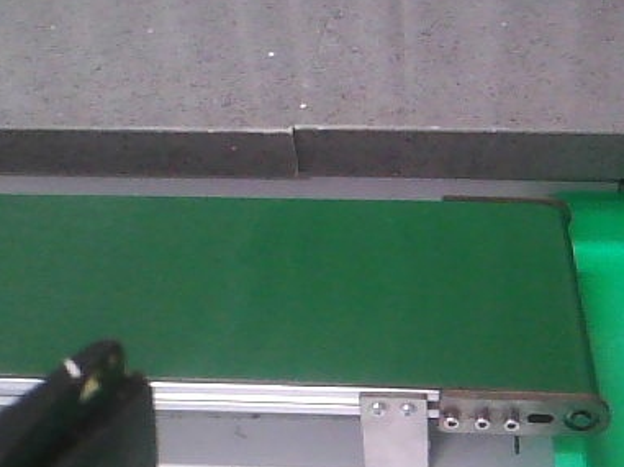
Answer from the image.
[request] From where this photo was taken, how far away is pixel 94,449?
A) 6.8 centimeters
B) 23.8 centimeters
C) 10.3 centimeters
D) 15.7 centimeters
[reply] C
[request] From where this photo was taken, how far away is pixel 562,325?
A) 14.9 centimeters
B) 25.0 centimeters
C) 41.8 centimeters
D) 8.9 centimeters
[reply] C
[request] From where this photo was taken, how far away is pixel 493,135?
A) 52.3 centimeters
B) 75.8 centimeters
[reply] A
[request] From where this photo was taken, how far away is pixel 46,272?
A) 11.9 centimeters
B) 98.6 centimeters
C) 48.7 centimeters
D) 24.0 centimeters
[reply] C
